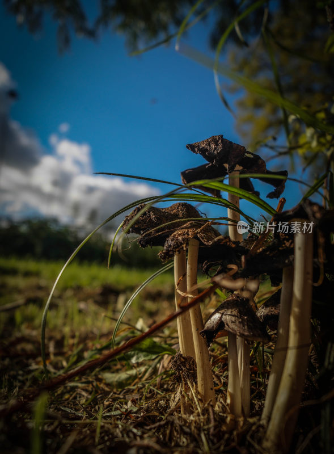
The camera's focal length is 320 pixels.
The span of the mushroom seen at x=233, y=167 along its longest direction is 0.133 meters.
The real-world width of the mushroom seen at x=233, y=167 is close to 0.046 meters.
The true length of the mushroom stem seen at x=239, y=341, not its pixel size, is 0.110 meters.
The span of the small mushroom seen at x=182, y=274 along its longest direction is 0.097 meters.
